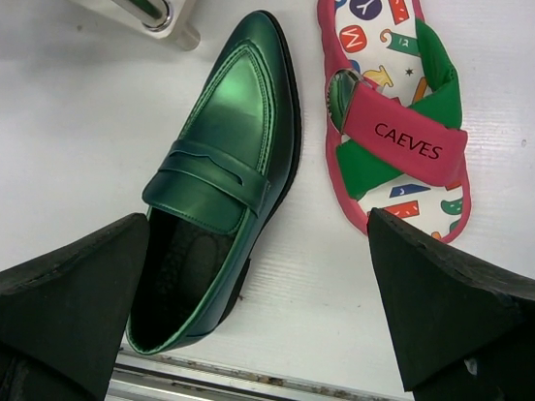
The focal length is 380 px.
Input: Moving the flip-flop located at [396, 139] away from the photo's centre by pulling: which side is the puller on, right or left?
Output: Right.
Input: Going to the flip-flop and then back again, does the gripper move leftward first, in the camera's view?
Output: No.
